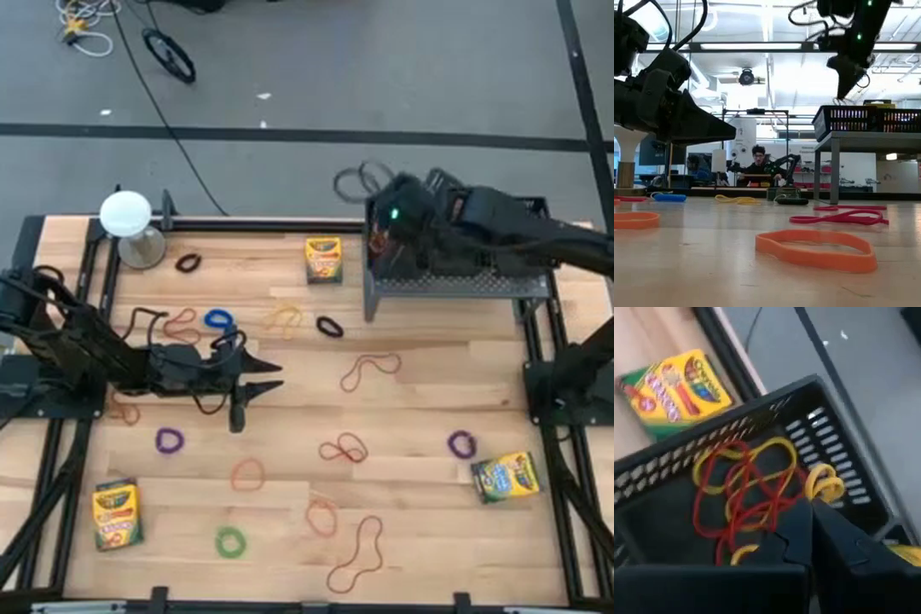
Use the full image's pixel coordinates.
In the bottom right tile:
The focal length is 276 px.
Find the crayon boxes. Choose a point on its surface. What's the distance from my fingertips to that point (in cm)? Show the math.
Where the fingertips would meet: at (814, 509), depth: about 10.9 cm
Crayon boxes: at (673, 389), depth: about 28.7 cm
Ahead = object depth - fingertip depth = 28.7 - 10.9 = 17.8 cm
Right of the fingertips: about -13.0 cm
Down from the fingertips: about -9.4 cm
Straight-line distance = sqrt(ahead^2 + right^2 + down^2) = sqrt(17.8^2 + (-13.0)^2 + (-9.4)^2) = 24.0 cm
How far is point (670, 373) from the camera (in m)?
0.29
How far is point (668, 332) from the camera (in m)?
0.32
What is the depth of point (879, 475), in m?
1.58
